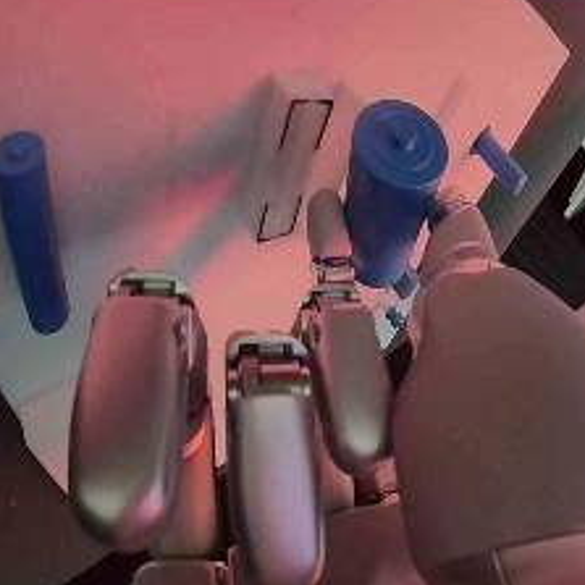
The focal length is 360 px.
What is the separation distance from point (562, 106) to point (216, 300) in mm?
402

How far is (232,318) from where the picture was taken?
0.20 m

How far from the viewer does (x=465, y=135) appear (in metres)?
0.20

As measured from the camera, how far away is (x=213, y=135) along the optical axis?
11.8 cm

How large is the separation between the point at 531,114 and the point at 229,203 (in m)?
0.28

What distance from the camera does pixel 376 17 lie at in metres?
0.12

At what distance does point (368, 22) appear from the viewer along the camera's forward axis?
11.7 centimetres

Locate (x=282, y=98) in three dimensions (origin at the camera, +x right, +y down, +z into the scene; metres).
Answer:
(-0.006, -0.051, 0.114)

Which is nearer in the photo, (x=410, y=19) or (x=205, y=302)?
(x=410, y=19)

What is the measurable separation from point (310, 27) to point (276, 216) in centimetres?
6.1

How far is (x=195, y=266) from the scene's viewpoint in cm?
15.5

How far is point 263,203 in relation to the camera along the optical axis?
0.455 ft

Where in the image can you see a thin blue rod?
(30, 226)

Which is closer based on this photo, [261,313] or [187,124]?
[187,124]

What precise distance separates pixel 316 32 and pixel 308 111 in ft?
0.07

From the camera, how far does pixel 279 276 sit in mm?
203

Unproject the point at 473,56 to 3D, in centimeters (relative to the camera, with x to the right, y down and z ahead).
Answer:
(9.3, -10.7, 15.9)

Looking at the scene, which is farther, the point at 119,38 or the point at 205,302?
the point at 205,302
